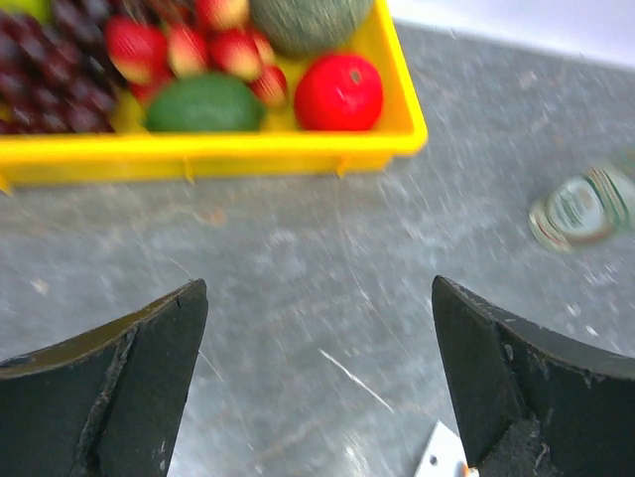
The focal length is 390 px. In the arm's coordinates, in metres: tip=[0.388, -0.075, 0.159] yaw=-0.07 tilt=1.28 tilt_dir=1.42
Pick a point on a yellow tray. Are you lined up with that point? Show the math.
Yellow tray: pixel (133, 154)
Spot straight below the gripper: (270, 345)
Error right in the picture: about -0.101 m
Error up in the picture: about 0.110 m
Picture right, in the arm's axes = (cos(yaw), sin(yaw)) = (cos(-0.07), sin(-0.07)) = (0.998, -0.070)
Picture up, in the arm's axes = (-sin(yaw), cos(yaw)) = (0.070, 0.998)
Move = error right * picture right + error up * picture up = -0.101 * (0.998, -0.070) + 0.110 * (0.070, 0.998) = (-0.093, 0.117) m
New position = tip + move = (0.388, -0.075) + (-0.093, 0.117) = (0.295, 0.042) m
Distance to move = sqrt((-0.093)^2 + 0.117^2) = 0.149 m
Lined up (within 0.02 m)? 0.149 >= 0.02, so no
